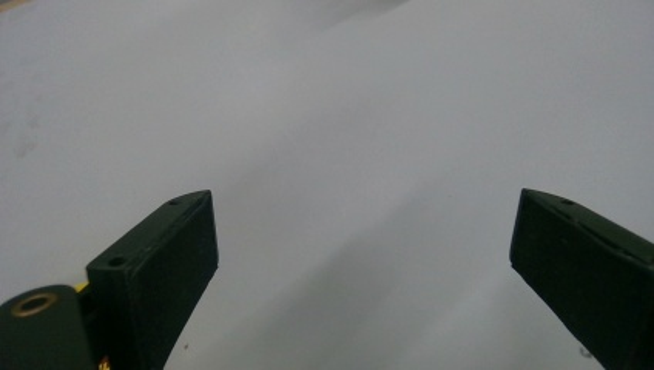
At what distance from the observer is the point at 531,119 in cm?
17.9

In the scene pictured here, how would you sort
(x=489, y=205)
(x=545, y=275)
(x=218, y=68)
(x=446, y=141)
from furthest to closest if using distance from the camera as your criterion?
1. (x=218, y=68)
2. (x=446, y=141)
3. (x=489, y=205)
4. (x=545, y=275)

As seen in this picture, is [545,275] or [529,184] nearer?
[545,275]

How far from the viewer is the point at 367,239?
6.03 inches

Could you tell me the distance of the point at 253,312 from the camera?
0.464ft

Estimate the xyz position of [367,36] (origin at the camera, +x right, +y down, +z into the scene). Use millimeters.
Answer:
(27, -101, 226)

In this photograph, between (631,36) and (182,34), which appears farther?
(182,34)

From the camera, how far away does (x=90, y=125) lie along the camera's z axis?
0.683 ft

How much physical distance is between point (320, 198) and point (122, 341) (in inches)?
4.40

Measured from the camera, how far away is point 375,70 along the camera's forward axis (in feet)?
0.686

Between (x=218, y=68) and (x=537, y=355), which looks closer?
(x=537, y=355)

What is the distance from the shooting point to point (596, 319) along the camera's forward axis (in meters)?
0.066

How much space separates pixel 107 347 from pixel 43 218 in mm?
156

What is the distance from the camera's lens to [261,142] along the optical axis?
0.188 m

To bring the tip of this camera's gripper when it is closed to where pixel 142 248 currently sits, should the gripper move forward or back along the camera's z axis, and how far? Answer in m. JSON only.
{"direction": "back", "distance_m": 0.046}

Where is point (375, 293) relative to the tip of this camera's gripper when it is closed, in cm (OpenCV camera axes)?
(1.1, 3.8, 2.7)

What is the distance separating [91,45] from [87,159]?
0.115 meters

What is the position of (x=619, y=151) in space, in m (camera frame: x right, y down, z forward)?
(0.144, -0.016, 0.164)

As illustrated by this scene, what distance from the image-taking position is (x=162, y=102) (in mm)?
212

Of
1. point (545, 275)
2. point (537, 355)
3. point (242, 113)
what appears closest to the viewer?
point (545, 275)

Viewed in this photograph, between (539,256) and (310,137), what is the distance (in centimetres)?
13.0

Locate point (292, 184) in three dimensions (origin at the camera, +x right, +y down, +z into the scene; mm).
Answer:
(-18, -1, 172)

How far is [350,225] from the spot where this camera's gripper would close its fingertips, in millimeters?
45

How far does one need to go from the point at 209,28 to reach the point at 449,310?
245mm

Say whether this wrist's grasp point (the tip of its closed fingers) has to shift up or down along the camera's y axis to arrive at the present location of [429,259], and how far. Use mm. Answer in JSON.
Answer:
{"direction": "down", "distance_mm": 25}

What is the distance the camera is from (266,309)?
142mm
